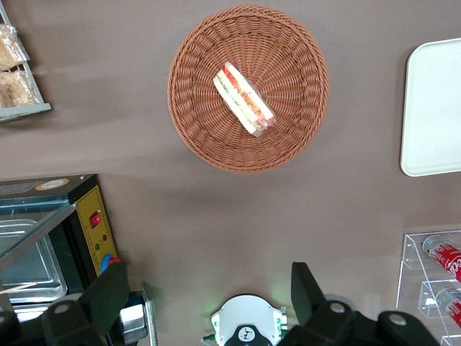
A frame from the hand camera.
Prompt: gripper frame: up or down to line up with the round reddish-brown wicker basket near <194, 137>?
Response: up

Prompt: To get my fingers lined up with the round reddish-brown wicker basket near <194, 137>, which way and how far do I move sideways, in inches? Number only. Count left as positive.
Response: 2.4

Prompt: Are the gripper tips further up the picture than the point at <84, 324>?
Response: yes

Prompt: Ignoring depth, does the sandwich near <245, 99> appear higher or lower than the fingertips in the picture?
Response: higher

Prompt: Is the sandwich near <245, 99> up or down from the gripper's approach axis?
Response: up

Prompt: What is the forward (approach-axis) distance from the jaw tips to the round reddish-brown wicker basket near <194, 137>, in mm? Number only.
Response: 401

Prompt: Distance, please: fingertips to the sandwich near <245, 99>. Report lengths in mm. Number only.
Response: 355

